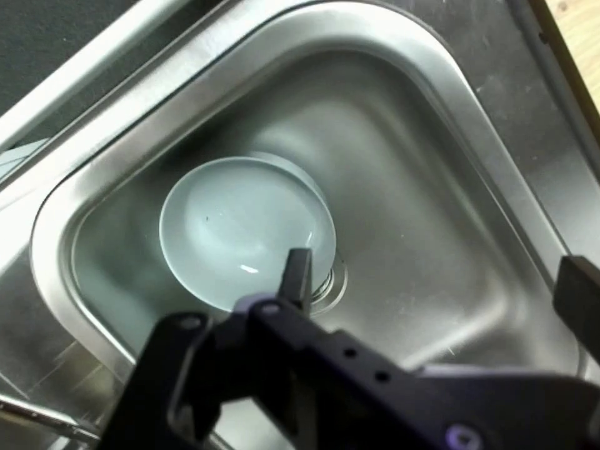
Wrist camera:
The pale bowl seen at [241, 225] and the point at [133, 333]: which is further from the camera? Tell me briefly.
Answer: That would be the pale bowl seen at [241, 225].
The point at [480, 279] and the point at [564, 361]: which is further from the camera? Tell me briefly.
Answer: That would be the point at [480, 279].
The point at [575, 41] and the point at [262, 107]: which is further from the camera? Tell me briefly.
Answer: That would be the point at [262, 107].
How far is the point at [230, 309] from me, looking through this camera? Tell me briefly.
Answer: Depth: 506 mm.
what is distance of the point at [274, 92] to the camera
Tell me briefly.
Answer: 470 mm or so.
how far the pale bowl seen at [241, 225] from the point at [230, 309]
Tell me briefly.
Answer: About 96 mm.
